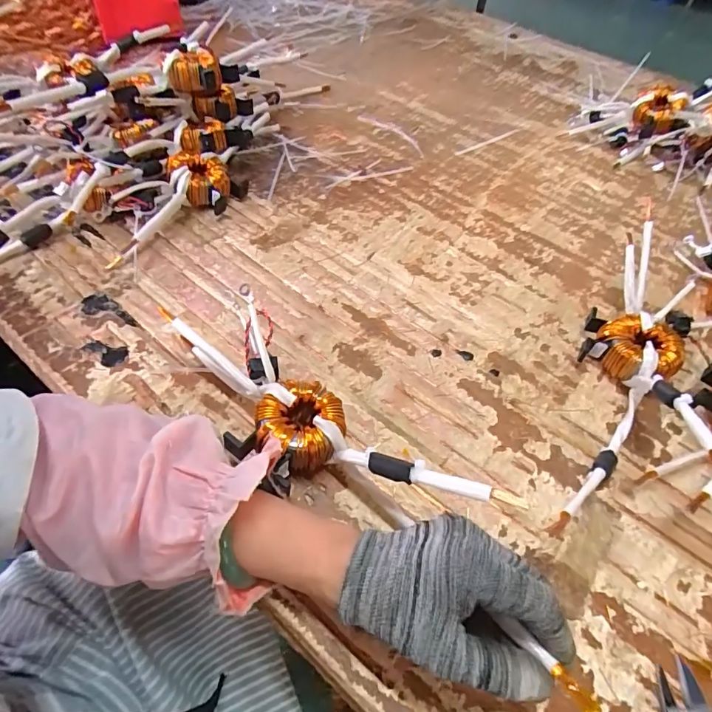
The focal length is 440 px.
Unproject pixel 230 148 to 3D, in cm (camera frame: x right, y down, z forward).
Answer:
(-16.0, -26.3, 55.8)

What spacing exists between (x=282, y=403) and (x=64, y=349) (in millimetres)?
216

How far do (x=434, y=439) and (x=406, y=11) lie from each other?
1030mm

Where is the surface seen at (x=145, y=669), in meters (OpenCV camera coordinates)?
(-0.173, 0.257, 0.361)

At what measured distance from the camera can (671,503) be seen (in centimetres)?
36.2

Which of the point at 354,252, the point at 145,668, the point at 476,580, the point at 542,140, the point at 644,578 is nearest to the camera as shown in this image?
the point at 476,580

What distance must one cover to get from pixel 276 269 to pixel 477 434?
10.78 inches

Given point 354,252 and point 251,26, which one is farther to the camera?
point 251,26

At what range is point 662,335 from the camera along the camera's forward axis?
0.416 metres

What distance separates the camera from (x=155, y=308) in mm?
438

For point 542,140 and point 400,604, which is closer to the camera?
point 400,604

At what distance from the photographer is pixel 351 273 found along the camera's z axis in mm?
492

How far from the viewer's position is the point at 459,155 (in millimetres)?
648

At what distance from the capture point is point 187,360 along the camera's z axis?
405 mm

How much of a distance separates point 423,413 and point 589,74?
2.727 ft

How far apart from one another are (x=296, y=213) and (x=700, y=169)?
60.7 cm

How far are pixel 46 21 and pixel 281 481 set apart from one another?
1.005m

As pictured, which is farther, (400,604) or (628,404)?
(628,404)

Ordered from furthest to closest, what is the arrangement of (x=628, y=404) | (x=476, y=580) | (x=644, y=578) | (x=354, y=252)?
(x=354, y=252)
(x=628, y=404)
(x=644, y=578)
(x=476, y=580)

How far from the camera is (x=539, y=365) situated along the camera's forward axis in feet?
1.434

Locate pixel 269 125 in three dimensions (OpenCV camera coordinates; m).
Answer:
(-0.126, -0.335, 0.639)

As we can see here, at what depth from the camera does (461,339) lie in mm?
451

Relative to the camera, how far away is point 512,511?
34.9 cm
